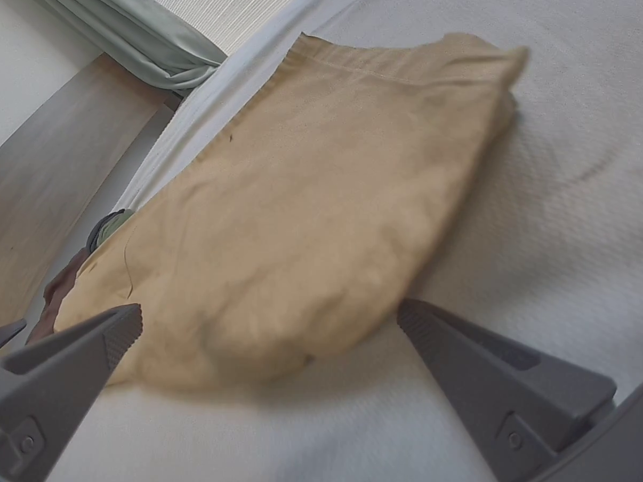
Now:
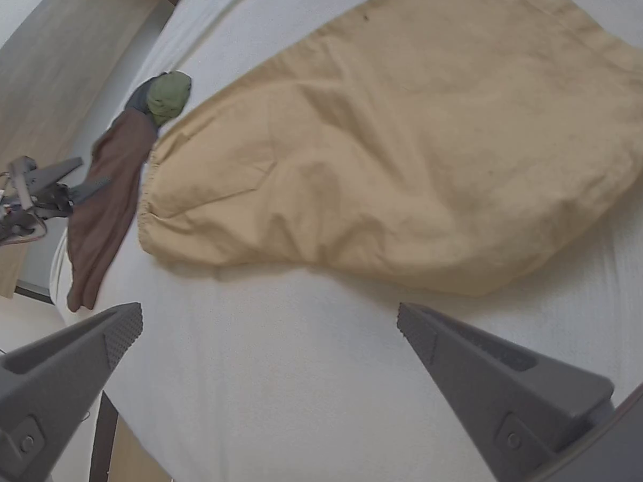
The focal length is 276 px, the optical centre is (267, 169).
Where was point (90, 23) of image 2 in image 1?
[83, 135]
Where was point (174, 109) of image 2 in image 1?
hidden
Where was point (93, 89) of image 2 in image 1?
[80, 205]
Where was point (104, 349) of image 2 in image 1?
on the gripper
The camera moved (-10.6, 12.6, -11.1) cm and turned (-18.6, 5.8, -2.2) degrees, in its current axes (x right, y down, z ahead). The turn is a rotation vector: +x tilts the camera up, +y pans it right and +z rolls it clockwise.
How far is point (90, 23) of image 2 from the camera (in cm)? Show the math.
Match in image 1: (83, 135)
Lens distortion: too large to triangulate
Estimated depth ≈ 90.4 cm
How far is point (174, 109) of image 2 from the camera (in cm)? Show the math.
Match in image 1: hidden, so can't triangulate
Estimated depth ≈ 49.4 cm
